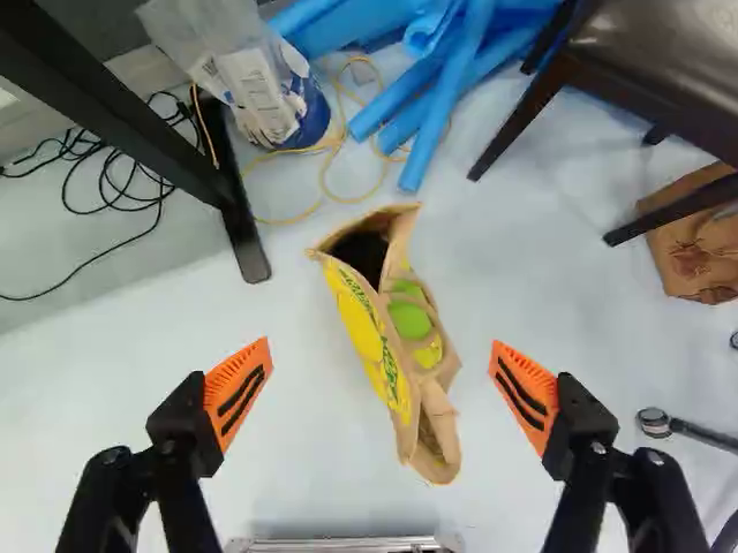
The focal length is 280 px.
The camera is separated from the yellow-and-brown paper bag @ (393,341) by 456 mm.
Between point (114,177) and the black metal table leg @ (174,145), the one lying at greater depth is point (114,177).
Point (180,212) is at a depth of 765 mm.
